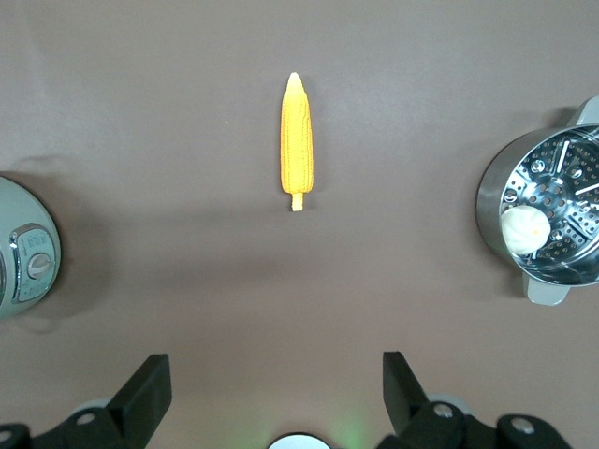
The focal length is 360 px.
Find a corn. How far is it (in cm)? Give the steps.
Position in the image: (296, 125)
Edges: (297, 74), (297, 210)
Apparent size = 210 - 74 = 136 px
Physical size ~ 20.6 cm
Depth = focal length * physical size / apparent size = 360 * 20.6 / 136 = 54.5 cm
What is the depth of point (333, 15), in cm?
54.5
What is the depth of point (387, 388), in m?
0.139
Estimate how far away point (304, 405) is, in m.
0.678
